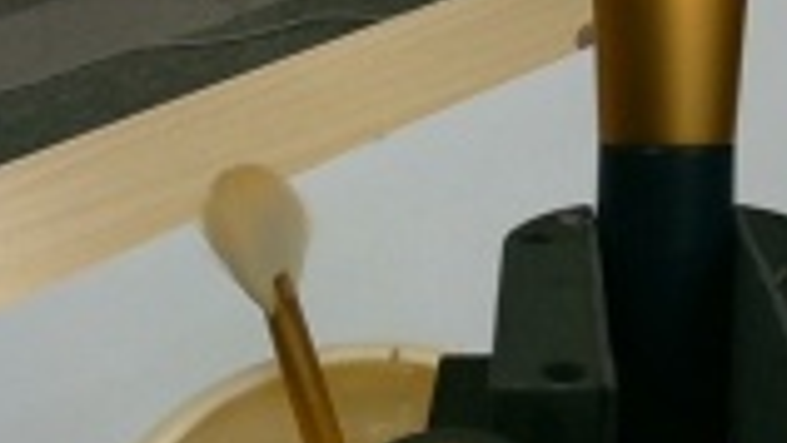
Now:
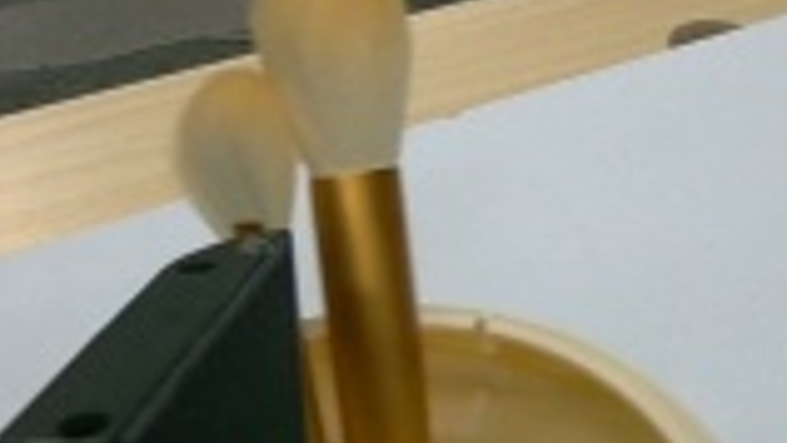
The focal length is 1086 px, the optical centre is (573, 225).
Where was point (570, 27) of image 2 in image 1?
[485, 36]
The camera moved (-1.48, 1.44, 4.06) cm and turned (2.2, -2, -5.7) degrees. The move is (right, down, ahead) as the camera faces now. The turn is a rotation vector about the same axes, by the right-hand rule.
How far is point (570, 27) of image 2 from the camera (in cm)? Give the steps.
Match in image 1: (485, 36)
Lens distortion: small
With the camera's turn undone = (485, 36) rotated by (-2.2, 2, 5.7) degrees = (540, 73)
Parallax in y = 73 − 27 = 46 px
Pixels from centre = 73 − 225 = -152 px
Depth = (focal length × move down − pixels from centre × move ahead) ÷ parallax = (1086 × 1.44 − (-152) × 4.06) ÷ 46 = (1563.84 − (-617.12)) ÷ 46 = 2180.96 ÷ 46 = 47.4 cm
